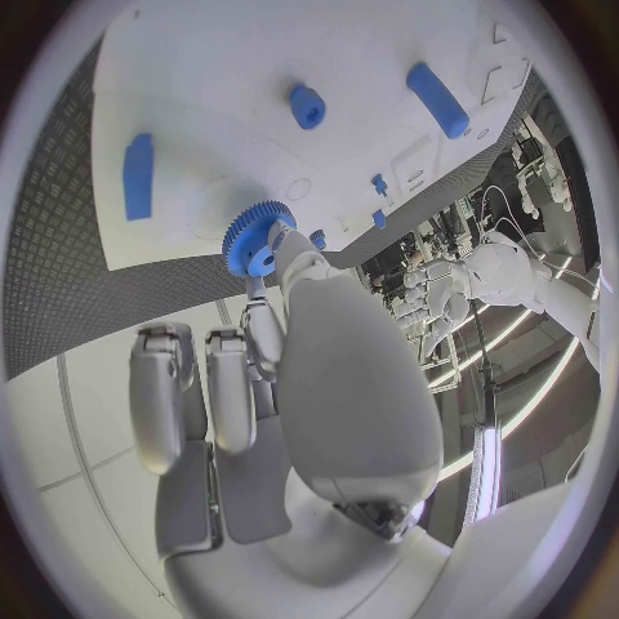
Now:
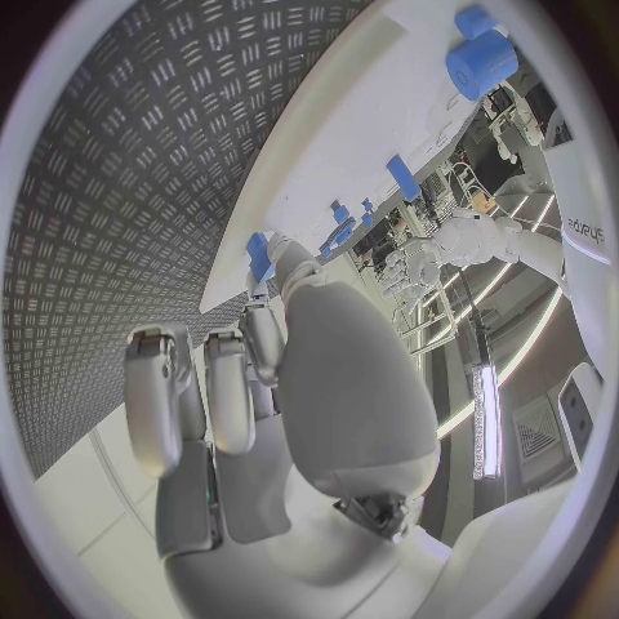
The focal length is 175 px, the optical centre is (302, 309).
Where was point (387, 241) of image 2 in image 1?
[400, 271]
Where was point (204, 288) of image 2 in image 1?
[96, 220]
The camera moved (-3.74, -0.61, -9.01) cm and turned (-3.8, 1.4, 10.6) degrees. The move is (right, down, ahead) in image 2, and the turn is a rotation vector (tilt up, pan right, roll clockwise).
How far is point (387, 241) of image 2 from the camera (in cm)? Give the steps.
Same point in image 1: (400, 271)
Lens distortion: too large to triangulate
Estimated depth ≈ 174.7 cm
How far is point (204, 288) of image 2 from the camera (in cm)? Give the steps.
Same point in image 1: (96, 220)
Lens distortion: too large to triangulate
Estimated depth ≈ 13.6 cm
